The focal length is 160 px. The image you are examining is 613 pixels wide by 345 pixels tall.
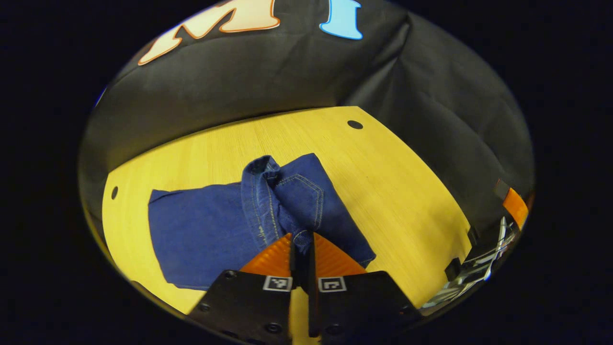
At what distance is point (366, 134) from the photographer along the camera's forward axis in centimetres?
41.2

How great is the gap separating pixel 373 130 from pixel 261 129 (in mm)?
338

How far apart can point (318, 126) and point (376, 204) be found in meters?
0.280

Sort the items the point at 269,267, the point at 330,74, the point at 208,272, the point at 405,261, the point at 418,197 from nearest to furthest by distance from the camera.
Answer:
the point at 269,267 < the point at 208,272 < the point at 405,261 < the point at 418,197 < the point at 330,74

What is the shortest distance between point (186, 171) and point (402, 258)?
470mm

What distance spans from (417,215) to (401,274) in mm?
145

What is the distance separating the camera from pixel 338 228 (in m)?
0.170

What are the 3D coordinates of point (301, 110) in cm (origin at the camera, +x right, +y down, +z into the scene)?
(-1.5, -24.3, 46.2)

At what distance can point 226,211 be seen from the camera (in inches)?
7.36

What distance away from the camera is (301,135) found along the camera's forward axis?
374 millimetres

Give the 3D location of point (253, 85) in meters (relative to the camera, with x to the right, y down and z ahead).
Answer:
(-0.136, -0.262, 0.313)

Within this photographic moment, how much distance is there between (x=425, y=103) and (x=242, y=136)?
22.87 inches

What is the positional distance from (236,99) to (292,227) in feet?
1.226

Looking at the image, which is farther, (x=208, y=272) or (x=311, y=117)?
(x=311, y=117)

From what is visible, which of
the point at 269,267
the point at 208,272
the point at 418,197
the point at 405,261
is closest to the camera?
the point at 269,267

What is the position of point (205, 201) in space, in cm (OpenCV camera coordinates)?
(-15.5, 4.6, 19.5)

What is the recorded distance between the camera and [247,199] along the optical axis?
0.188 metres

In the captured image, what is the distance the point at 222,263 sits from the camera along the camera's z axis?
135mm

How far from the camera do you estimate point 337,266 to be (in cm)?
8.3

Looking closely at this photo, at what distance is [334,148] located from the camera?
1.163 ft

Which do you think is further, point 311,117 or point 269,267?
point 311,117

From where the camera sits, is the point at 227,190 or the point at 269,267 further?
the point at 227,190

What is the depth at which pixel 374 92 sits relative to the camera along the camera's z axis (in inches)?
19.37
